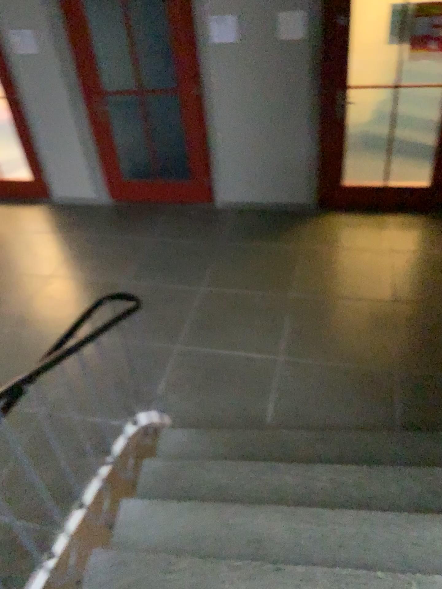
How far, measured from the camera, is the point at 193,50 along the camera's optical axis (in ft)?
13.9

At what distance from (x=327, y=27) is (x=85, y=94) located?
226cm

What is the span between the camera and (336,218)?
467 cm

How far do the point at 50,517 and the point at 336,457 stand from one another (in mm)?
1477

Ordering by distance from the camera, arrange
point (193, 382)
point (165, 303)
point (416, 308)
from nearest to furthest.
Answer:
point (193, 382)
point (416, 308)
point (165, 303)

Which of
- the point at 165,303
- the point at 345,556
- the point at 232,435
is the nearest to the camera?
the point at 345,556

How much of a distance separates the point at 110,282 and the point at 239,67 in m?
2.12

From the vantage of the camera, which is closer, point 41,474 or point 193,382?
point 41,474

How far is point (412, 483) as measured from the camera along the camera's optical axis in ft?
7.29

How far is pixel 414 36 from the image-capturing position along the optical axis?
3.85 m

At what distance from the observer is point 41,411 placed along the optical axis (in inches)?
120

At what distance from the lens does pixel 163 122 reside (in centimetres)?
469

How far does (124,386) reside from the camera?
3.25 meters

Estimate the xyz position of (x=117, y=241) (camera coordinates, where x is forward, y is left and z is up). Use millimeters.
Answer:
(4742, 980, 445)

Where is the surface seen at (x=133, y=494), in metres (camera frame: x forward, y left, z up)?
(2.26, 0.39, -0.94)

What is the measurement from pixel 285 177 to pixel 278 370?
7.10 ft

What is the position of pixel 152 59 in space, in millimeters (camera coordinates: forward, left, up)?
(4379, 600, 2015)

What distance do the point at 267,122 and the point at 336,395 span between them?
2550mm

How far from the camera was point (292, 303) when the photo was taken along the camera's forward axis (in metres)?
3.76

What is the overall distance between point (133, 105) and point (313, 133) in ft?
5.56

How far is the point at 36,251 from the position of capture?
187 inches

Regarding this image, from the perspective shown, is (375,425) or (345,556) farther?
(375,425)

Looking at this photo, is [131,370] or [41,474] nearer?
[41,474]
